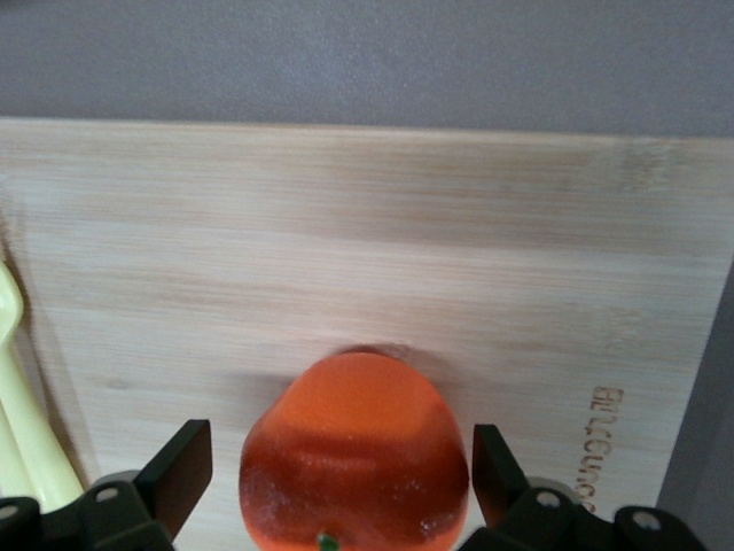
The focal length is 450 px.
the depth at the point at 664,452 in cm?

16.4 cm

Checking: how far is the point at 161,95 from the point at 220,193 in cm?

4.4 cm

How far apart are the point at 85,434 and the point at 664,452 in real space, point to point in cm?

24.6 cm

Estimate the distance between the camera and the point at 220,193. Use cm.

15.7 cm

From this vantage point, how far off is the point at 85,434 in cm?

20.5 cm

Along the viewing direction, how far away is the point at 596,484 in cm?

17.3 cm

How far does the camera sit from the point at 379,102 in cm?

15.1 cm

